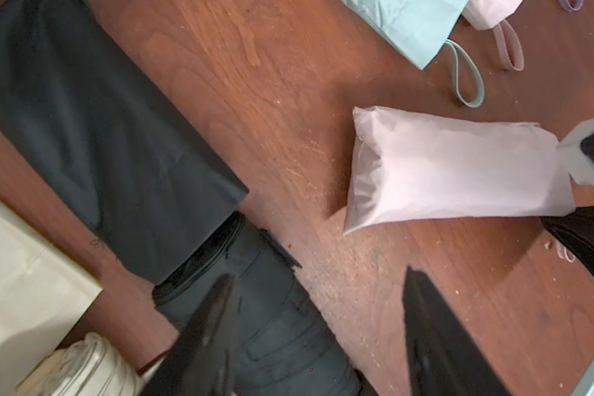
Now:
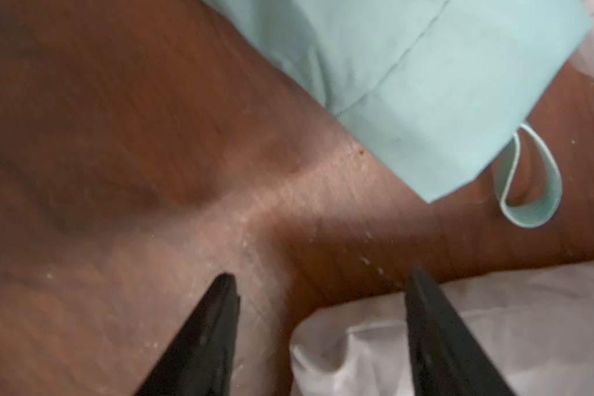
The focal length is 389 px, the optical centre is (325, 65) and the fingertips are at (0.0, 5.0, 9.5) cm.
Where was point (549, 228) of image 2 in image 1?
[485, 111]
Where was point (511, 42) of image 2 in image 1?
[440, 1]
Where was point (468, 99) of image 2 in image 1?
[429, 21]
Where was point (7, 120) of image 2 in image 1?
[269, 38]
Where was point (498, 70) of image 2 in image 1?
[438, 11]
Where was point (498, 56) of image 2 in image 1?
[437, 6]
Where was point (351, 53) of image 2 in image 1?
[388, 3]
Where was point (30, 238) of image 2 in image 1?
[273, 84]
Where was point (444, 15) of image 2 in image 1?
out of view
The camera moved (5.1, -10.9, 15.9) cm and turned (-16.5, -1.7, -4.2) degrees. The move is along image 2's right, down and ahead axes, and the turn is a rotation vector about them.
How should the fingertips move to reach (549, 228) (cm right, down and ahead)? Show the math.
In image 1: (485, 111)
Lens distortion: small
Corrected for the turn = (485, 111) rotated by (16.5, 1.7, 4.2) degrees = (500, 10)
Shift in y = 10 − 228 = -218 px
Pixels from centre = 10 − 65 = -55 px
Depth = (focal length × move down − pixels from centre × move ahead) ÷ shift = (389 × (-10.9) − (-55) × 15.9) ÷ (-218) = (-4240.1 − (-874.5)) ÷ (-218) = -3365.6 ÷ (-218) = 15.4 cm
Right of the camera ≈ 8.8 cm
Down from the camera ≈ 6.1 cm
From the fingertips = (right, down, depth) − fingertips = (8.8, 6.1, 15.4) − (0.0, 5.0, 9.5) = (8.8, 1.1, 5.9) cm
Between the fingers? no
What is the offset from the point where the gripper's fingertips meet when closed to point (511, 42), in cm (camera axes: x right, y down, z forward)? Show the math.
In image 1: (440, 1)
Lens distortion: small
Corrected for the turn = (440, 1) rotated by (16.5, 1.7, 4.2) degrees = (473, -114)
Shift in y = -114 − 42 = -156 px
Pixels from centre = -114 − 65 = -179 px
Depth = (focal length × move down − pixels from centre × move ahead) ÷ shift = (389 × (-10.9) − (-179) × 15.9) ÷ (-156) = (-4240.1 − (-2846.1)) ÷ (-156) = -1394 ÷ (-156) = 8.9 cm
Right of the camera = (x − centre x) × depth ÷ focal length = (511 − 325) × 8.9 ÷ 389 = 4.3 cm
Down from the camera = (y − centre y) × depth ÷ focal length = (42 − 65) × 8.9 ÷ 389 = -0.5 cm
From the fingertips = (right, down, depth) − fingertips = (4.3, -0.5, 8.9) − (0.0, 5.0, 9.5) = (4.3, -5.5, -0.6) cm
Between the fingers? no
